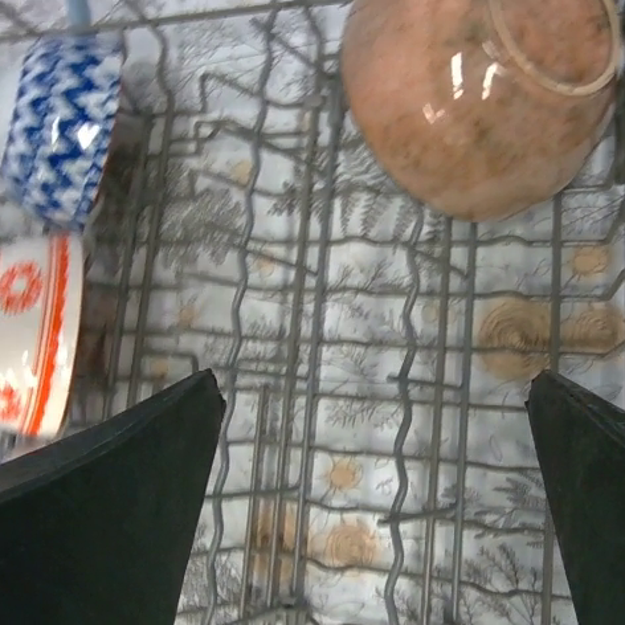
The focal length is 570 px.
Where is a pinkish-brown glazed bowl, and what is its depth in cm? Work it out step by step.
Position in the image: (478, 89)
Edge pixels: (348, 105), (612, 105)
Size in pixels = 612 − 348 = 264 px
Actual size ≈ 10.8 cm
Distance = focal length × actual size ÷ size in pixels = 570 × 10.8 ÷ 264 = 23.3 cm
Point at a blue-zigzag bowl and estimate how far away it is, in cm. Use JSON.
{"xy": [62, 122], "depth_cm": 28.1}
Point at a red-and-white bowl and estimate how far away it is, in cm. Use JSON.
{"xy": [15, 334], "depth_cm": 26.4}
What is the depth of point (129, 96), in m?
0.39
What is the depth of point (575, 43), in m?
0.22
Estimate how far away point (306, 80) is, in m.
0.35
